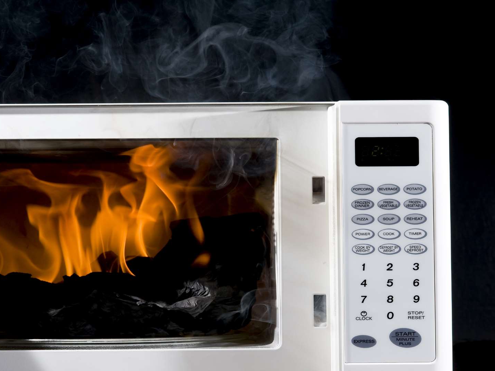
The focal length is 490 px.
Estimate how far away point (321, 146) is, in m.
0.41
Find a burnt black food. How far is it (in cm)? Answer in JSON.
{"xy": [111, 295], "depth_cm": 42.4}
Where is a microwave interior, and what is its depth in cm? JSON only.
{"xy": [76, 244], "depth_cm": 43.4}
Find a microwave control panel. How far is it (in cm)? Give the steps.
Pixel: (387, 242)
Opposite edges: (385, 123), (389, 361)
Size in the image = sqrt((389 - 385)**2 + (361 - 123)**2) = 238 px
Actual size ~ 19.1 cm
Distance from the camera = focal length * actual size / size in the image = 490 * 19.1 / 238 = 39.3 cm
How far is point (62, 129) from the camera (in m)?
0.41
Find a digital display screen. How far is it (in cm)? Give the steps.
Pixel: (387, 151)
Opposite edges: (355, 151), (418, 151)
Size in the image = 418 - 355 = 63 px
Actual size ~ 5.1 cm
Distance from the camera = focal length * actual size / size in the image = 490 * 5.1 / 63 = 39.7 cm
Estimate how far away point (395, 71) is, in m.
0.60
